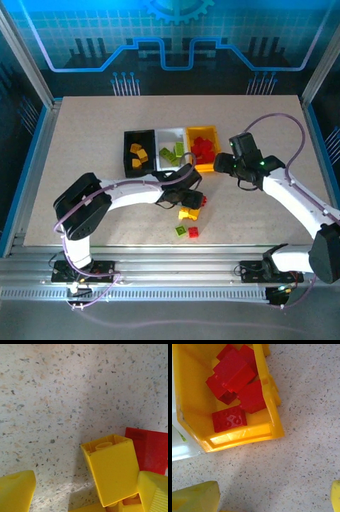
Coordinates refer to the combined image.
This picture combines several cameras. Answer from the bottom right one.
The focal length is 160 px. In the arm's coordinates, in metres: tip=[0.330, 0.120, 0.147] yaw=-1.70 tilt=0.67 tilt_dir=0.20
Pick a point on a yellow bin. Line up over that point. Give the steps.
Yellow bin: at (188, 374)
Where the gripper would land: (297, 470)
Gap right in the picture ≈ -0.138 m
Gap up in the picture ≈ 0.134 m
Picture right, in the arm's axes = (cos(yaw), sin(yaw)) = (cos(-1.70), sin(-1.70)) = (-0.129, -0.992)
Picture up, in the arm's axes = (-sin(yaw), cos(yaw)) = (0.992, -0.129)
Move = gap right × picture right + gap up × picture up = -0.138 × (-0.129, -0.992) + 0.134 × (0.992, -0.129) = (0.151, 0.120) m
Goal = tip + move = (0.330, 0.120) + (0.151, 0.120) = (0.481, 0.240) m
Length of the move = √(0.151² + 0.120²) = 0.193 m
Lined up before moving (within 0.02 m)? 0.193 ≥ 0.02, so no
